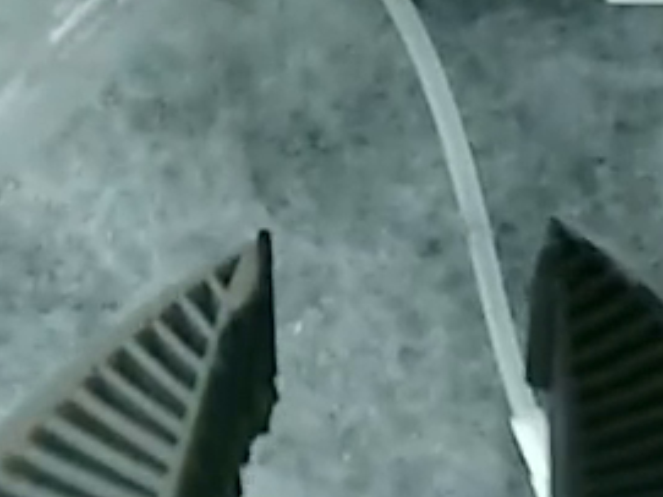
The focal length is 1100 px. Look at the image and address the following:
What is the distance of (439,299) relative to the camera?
0.15m

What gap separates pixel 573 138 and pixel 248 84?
0.04 meters

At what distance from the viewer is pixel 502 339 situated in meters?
0.15

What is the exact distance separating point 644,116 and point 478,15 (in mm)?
26

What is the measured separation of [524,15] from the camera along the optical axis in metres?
0.14

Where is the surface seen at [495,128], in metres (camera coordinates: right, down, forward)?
(0.022, -0.016, 0.145)

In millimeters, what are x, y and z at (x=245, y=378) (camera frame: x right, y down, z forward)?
(-9, 14, 120)

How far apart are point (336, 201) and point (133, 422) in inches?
2.09

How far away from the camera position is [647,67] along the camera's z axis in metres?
0.14

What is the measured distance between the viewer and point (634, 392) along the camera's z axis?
10.6cm

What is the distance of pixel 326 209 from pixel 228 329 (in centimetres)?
3.5

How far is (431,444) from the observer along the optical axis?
0.16 m

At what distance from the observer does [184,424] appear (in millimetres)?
104

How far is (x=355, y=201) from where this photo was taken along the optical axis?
0.486 feet

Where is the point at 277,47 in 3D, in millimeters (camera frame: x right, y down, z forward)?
(-7, -26, 143)

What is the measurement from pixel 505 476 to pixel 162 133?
6.7 cm

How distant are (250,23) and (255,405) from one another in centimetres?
4.9

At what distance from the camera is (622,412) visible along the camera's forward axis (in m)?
0.10
